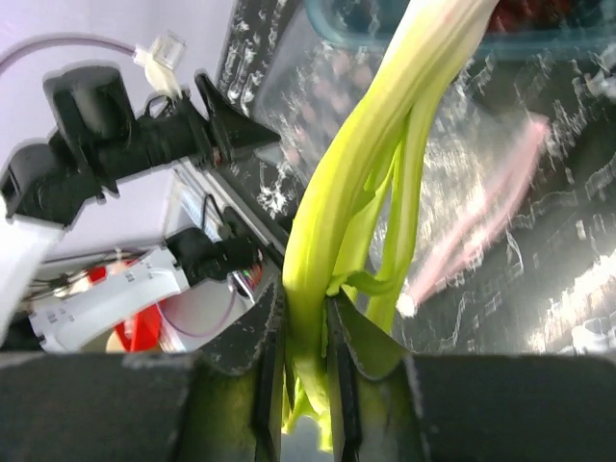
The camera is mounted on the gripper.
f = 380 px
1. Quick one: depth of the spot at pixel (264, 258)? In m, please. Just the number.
0.652
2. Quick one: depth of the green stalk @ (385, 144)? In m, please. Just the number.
0.121
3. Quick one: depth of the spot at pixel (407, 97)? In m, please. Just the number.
0.115
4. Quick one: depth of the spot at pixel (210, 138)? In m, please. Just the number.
0.442
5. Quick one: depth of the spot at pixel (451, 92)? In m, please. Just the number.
0.392
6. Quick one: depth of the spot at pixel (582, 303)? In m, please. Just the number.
0.338
